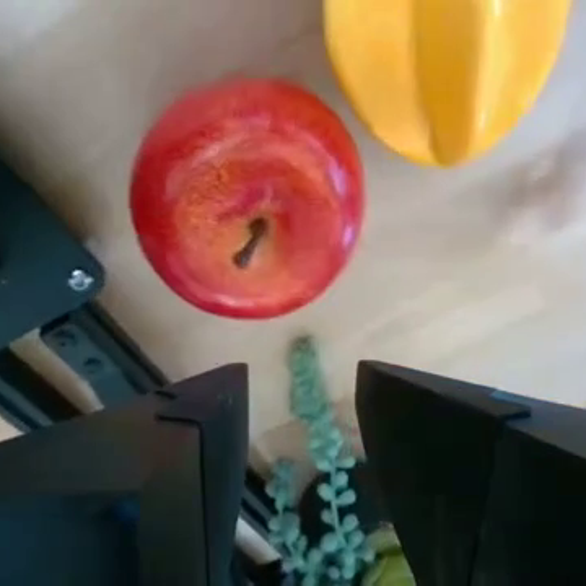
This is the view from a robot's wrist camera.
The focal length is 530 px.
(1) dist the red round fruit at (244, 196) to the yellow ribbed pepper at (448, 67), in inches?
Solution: 3 in.
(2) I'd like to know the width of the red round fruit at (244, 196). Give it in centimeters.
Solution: 7 cm.
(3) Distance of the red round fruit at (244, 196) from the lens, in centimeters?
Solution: 16 cm.
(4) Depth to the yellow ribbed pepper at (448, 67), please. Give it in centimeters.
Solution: 16 cm.
